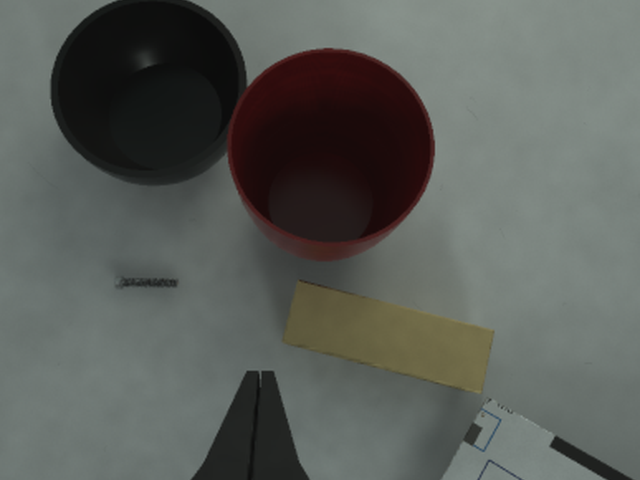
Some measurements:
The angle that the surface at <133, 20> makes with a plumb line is 8 deg.
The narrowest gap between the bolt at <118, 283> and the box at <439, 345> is 51 mm.
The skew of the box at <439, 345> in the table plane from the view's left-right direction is 14 deg.
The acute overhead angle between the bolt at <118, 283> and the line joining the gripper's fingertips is 2 deg.
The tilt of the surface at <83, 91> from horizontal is 69 deg.
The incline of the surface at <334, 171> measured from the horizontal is 0 deg.
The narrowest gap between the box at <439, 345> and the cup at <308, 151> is 9 mm.
